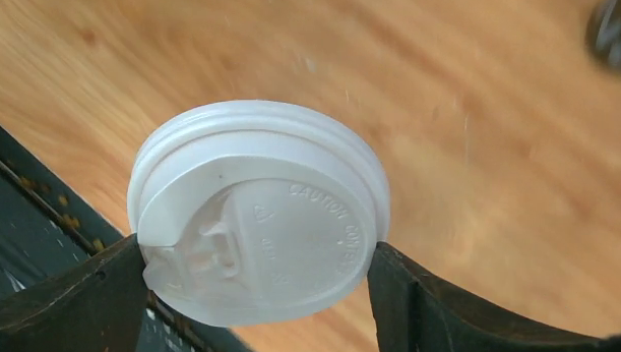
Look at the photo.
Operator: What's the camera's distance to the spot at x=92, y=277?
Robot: 98 mm
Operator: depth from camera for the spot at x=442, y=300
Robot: 89 mm
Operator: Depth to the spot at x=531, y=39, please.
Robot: 348 mm
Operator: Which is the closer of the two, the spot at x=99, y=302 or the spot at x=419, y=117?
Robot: the spot at x=99, y=302
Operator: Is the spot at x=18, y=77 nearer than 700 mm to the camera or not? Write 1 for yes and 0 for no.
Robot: 1
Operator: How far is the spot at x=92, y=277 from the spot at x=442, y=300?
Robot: 79 mm
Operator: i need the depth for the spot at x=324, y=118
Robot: 124 mm
